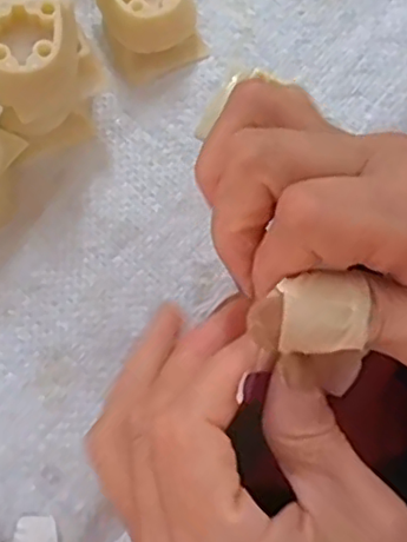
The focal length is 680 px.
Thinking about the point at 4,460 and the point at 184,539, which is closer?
the point at 184,539

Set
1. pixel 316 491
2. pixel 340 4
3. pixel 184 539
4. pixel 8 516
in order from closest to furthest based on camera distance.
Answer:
1. pixel 184 539
2. pixel 316 491
3. pixel 8 516
4. pixel 340 4

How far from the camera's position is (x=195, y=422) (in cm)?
17.6

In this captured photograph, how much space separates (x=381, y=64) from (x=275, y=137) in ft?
0.493

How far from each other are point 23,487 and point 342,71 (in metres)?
0.219

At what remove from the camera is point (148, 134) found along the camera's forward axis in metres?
0.295

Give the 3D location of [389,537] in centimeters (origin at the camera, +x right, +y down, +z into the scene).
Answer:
(4.6, 6.6, 18.0)

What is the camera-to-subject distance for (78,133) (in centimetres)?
29.2

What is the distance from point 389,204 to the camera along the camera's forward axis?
6.68 inches

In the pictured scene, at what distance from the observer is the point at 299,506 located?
188 mm

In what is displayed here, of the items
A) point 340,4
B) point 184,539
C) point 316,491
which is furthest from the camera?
point 340,4

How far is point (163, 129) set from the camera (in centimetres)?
29.5

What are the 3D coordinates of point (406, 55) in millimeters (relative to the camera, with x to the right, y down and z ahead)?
(91, -97, 304)

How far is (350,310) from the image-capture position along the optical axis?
0.591 ft

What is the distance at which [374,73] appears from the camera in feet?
0.990

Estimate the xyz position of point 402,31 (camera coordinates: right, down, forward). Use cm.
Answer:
(9.0, -10.9, 30.6)

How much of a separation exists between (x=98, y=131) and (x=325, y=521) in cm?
18.3

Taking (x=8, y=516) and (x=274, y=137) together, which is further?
(x=8, y=516)

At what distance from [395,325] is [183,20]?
0.559 ft

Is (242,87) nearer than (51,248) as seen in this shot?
Yes

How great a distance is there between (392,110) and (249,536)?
7.86 inches

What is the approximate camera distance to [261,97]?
0.194 m

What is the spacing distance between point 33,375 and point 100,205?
0.074 meters
